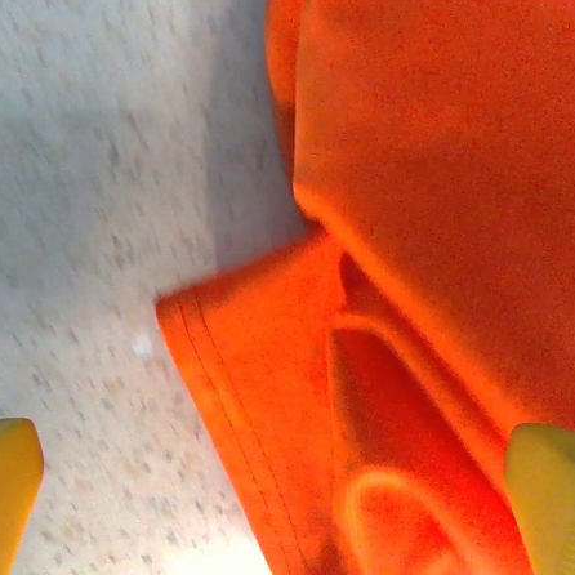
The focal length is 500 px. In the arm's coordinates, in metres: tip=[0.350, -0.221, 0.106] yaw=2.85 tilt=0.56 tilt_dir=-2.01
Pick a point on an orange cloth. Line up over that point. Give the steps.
Orange cloth: at (391, 414)
Spot straight below the gripper: (252, 389)
Gap right in the picture ~ 0.037 m
Gap up in the picture ~ -0.004 m
Picture right, in the arm's axes = (cos(yaw), sin(yaw)) = (cos(2.85), sin(2.85)) = (-0.958, 0.287)
Picture up, in the arm's axes = (-sin(yaw), cos(yaw)) = (-0.287, -0.958)
Move = gap right * picture right + gap up * picture up = 0.037 * (-0.958, 0.287) + (-0.004) * (-0.287, -0.958) = (-0.034, 0.014) m
Goal = tip + move = (0.350, -0.221) + (-0.034, 0.014) = (0.316, -0.207) m
Length of the move = sqrt((-0.034)**2 + 0.014**2) = 0.037 m
Already lined up (within 0.02 m)? 0.037 >= 0.02, so no
